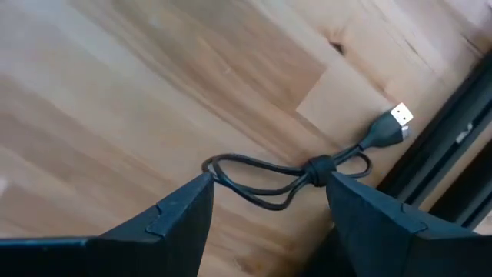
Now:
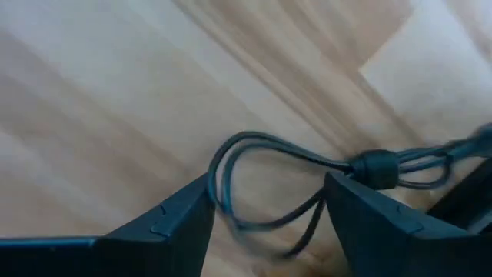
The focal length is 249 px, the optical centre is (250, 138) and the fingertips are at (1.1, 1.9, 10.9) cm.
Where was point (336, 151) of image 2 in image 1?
[287, 165]
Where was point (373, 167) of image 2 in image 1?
[319, 168]
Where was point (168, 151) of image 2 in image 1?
[165, 175]
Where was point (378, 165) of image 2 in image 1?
[323, 166]
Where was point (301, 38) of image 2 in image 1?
[253, 92]
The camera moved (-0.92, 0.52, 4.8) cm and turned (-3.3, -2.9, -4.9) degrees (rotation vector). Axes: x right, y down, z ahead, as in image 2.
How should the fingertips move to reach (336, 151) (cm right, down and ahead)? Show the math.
In image 1: (287, 165)
Lens distortion: small
Without the rotation = (287, 165) rotated by (3.3, 2.9, 4.9) degrees = (298, 154)
Parallax in x = 298 - 336 = -38 px
Pixels from centre = 298 - 250 = 48 px
Depth = (focal length * move right - pixels from centre * move ahead) / parallax = (249 * (-0.92) - 48 * 4.8) / (-38) = (-229.08 - 230.4) / (-38) = -459.48 / (-38) = 12.1 cm
Right of the camera = (x - centre x) * depth / focal length = (336 - 250) * 12.1 / 249 = 4.2 cm
Down from the camera = (y - centre y) * depth / focal length = (151 - 138) * 12.1 / 249 = 0.6 cm
From the fingertips = (right, down, depth) - fingertips = (4.2, 0.6, 12.1) - (1.1, 1.9, 10.9) = (3.1, -1.3, 1.2) cm
Would the fingertips close on that exact spot? no
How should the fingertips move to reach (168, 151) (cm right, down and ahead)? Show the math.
In image 1: (165, 175)
Lens distortion: small, but the shift is too small to rely on once the turn is undone
Depth ≈ 11.1 cm
Right of the camera = (x - centre x) * depth / focal length = (168 - 250) * 11.1 / 249 = -3.7 cm
Down from the camera = (y - centre y) * depth / focal length = (151 - 138) * 11.1 / 249 = 0.6 cm
From the fingertips = (right, down, depth) - fingertips = (-3.7, 0.6, 11.1) - (1.1, 1.9, 10.9) = (-4.8, -1.3, 0.2) cm
Would the fingertips close on that exact spot? maybe
